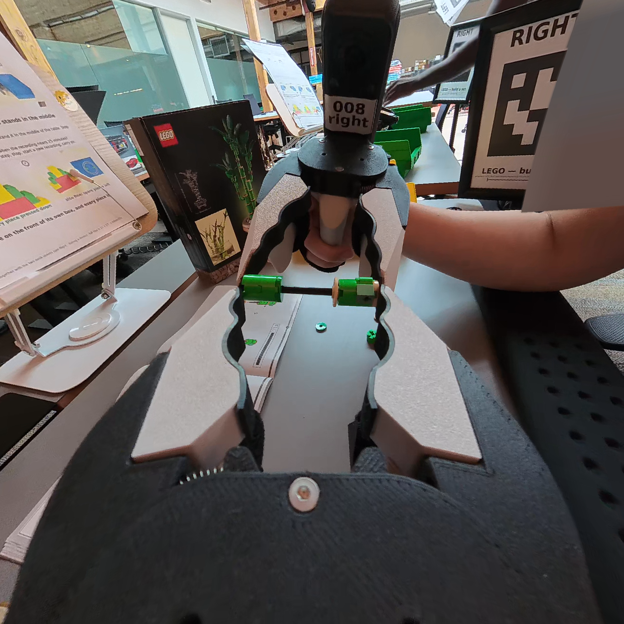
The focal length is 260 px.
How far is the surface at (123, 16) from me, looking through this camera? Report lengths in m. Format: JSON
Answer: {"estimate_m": 4.046}
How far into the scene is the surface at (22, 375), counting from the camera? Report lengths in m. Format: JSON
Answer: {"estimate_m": 0.373}
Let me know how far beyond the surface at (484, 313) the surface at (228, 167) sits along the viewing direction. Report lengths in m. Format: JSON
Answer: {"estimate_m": 0.101}
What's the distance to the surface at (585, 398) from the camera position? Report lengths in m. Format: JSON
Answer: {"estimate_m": 0.235}
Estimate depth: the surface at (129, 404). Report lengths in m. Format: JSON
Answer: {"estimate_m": 0.072}
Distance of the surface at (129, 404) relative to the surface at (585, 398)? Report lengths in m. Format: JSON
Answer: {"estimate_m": 0.341}
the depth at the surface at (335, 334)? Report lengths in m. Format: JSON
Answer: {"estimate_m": 0.365}
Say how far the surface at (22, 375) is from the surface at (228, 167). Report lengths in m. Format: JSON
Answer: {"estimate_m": 0.439}
